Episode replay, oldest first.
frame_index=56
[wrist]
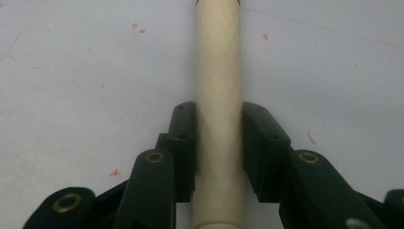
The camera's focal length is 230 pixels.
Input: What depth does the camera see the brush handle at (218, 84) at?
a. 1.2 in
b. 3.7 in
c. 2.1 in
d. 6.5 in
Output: b
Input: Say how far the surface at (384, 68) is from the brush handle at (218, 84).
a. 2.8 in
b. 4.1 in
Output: b
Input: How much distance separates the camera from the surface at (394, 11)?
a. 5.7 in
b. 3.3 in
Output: a
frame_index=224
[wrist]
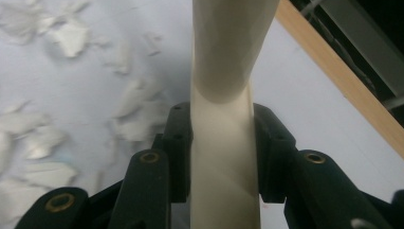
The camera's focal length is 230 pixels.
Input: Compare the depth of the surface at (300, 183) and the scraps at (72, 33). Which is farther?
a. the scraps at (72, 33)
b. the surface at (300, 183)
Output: a
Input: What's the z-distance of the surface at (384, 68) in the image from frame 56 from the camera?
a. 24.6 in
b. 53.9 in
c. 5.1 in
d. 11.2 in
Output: c
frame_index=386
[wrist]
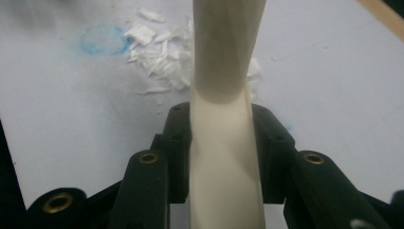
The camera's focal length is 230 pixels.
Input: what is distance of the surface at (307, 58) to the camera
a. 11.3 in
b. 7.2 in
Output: a
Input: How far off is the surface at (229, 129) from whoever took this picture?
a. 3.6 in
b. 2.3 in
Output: a
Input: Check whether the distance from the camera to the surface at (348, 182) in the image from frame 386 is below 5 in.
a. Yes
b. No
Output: a
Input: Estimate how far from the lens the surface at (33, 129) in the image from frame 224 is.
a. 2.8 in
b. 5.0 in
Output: b
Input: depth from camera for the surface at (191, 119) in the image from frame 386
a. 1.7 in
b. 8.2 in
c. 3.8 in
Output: c
